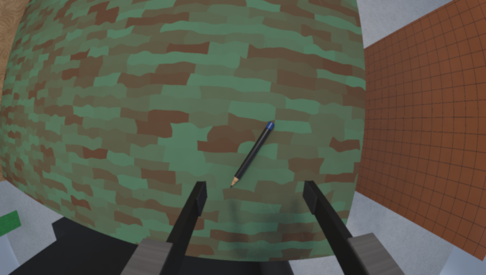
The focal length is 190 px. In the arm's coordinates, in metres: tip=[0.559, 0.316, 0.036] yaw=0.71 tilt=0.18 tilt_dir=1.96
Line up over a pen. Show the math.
Pen: at (253, 152)
Going straight down, the gripper lands at: (246, 164)
Error right in the picture ≈ 0.007 m
Error up in the picture ≈ 0.015 m
Picture right, in the arm's axes = (cos(yaw), sin(yaw)) = (cos(0.71), sin(0.71)) = (0.758, 0.652)
Picture up, in the arm's axes = (-sin(yaw), cos(yaw)) = (-0.652, 0.758)
Move = error right × picture right + error up × picture up = 0.007 × (0.758, 0.652) + 0.015 × (-0.652, 0.758) = (-0.004, 0.016) m
New position = tip + move = (0.559, 0.316) + (-0.004, 0.016) = (0.555, 0.332) m
Distance to move = √((-0.004)² + 0.016²) = 0.016 m
Already lined up (within 0.02 m)? 0.016 < 0.02, so yes
